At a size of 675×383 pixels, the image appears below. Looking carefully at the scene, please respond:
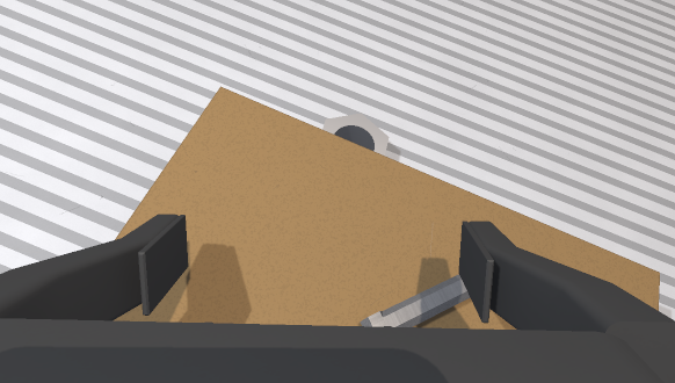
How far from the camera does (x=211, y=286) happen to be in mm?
186

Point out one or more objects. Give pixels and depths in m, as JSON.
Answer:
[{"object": "hex key", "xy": [421, 305], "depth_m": 0.185}]

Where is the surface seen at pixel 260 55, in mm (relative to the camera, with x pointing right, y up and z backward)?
(-51, 91, -318)

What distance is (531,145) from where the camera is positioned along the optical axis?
1.043 feet

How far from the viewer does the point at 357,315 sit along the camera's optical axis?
0.189 meters

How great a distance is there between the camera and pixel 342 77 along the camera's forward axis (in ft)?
1.049

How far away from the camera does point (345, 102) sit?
31.1 cm

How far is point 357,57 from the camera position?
329 millimetres

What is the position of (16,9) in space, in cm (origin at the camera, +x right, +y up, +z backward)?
(-20.3, 11.6, -30.6)

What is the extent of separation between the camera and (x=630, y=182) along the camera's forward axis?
1.037 ft

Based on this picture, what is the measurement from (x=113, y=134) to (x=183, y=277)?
135mm

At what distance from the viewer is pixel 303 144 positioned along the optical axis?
21.7 cm
